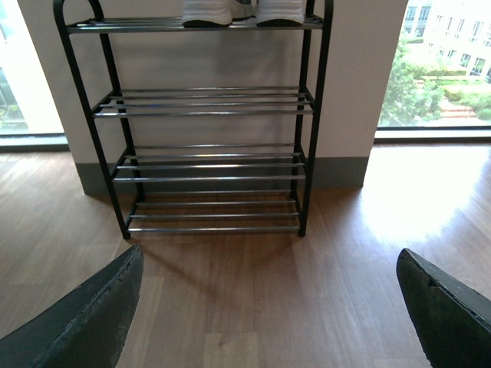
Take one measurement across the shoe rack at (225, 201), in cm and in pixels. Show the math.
True span ≈ 49.0 cm
Edge pixels: (86, 119), (319, 119)
Apparent span = 319 − 86 = 233 px
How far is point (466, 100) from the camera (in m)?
1.240
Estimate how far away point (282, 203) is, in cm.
95.5
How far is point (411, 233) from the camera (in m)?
0.859
